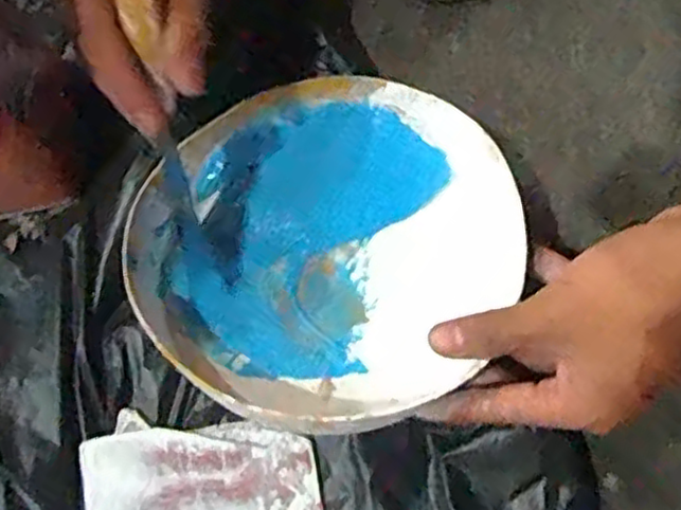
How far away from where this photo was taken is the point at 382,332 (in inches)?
15.85

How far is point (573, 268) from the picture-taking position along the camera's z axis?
0.322 metres

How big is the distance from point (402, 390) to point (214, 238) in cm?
14.0

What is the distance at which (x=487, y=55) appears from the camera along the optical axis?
0.486 m

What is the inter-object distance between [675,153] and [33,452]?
0.420 metres

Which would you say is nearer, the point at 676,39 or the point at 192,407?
the point at 192,407

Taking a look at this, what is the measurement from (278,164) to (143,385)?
0.492 ft

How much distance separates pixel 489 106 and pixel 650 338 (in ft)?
0.728

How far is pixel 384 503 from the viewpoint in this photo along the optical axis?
0.421 metres

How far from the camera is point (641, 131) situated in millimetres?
486

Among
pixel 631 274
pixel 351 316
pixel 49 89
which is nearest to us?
pixel 631 274

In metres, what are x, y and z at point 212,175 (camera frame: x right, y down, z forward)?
(-0.075, -0.047, 0.442)

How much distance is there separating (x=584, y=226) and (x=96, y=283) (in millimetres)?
293

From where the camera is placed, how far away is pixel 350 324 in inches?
16.03

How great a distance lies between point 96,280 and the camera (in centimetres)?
43.3

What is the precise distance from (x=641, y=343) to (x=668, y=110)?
24.3 centimetres

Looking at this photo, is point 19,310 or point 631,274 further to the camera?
point 19,310

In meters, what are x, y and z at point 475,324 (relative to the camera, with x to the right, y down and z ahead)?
(0.061, 0.031, 0.346)

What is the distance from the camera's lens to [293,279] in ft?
1.389

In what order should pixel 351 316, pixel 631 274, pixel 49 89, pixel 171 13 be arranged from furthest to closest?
1. pixel 49 89
2. pixel 351 316
3. pixel 171 13
4. pixel 631 274

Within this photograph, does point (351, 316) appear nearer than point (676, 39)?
Yes

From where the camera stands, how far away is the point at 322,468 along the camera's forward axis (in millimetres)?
426

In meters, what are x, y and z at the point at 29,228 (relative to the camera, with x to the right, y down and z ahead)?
(-0.188, -0.016, 0.450)
